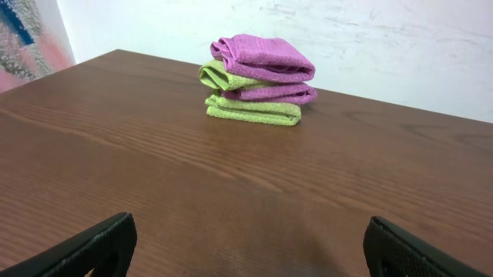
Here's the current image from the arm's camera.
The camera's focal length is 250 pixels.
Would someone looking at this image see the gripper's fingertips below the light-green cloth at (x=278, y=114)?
yes
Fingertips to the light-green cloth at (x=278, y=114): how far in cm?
34.4
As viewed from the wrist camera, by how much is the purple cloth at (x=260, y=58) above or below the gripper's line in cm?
up by 1.6
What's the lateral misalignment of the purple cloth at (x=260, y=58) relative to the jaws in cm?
right by 1.8
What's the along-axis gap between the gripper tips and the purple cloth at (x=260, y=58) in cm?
31.1
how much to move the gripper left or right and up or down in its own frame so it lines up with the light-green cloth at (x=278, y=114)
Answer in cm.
right by 5.0, then down by 7.8
